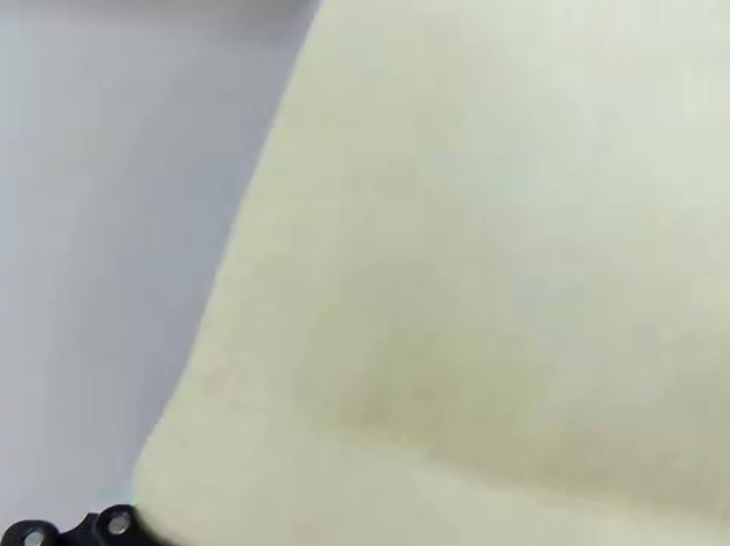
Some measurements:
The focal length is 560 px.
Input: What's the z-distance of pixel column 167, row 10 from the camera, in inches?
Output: about 8.1 in
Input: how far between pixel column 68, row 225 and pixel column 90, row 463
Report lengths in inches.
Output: about 3.1 in
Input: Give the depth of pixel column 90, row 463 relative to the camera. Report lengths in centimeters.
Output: about 14.7 cm
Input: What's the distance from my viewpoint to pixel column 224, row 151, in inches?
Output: about 7.3 in
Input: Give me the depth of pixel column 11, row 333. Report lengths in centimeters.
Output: about 15.7 cm
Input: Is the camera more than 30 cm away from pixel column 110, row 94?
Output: no
